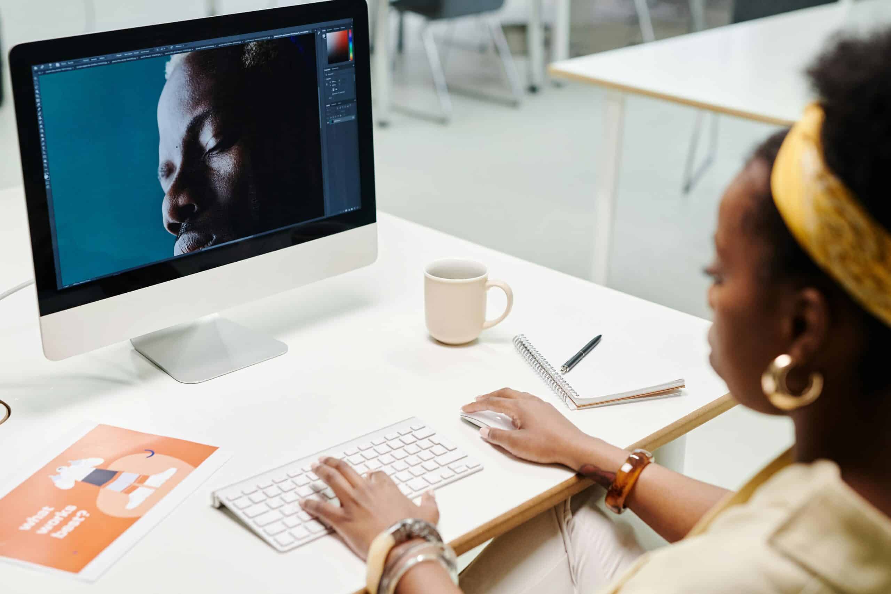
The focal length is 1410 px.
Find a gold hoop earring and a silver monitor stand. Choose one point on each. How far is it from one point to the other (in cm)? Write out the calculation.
Gold hoop earring: at (781, 389), depth ~ 109.5 cm
Silver monitor stand: at (207, 348), depth ~ 160.9 cm
Gap across the image ~ 53.4 cm
Depth gap = 160.9 - 109.5 = 51.4 cm
Distance = sqrt(gap across the image**2 + depth gap**2) = sqrt(53.4**2 + 51.4**2) = 74.1 cm
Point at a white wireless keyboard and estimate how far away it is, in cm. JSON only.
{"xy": [364, 455], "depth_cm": 140.0}
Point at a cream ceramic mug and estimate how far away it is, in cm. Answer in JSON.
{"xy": [459, 299], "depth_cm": 160.6}
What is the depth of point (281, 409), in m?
1.497
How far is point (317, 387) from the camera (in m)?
1.539
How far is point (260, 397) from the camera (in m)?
1.518
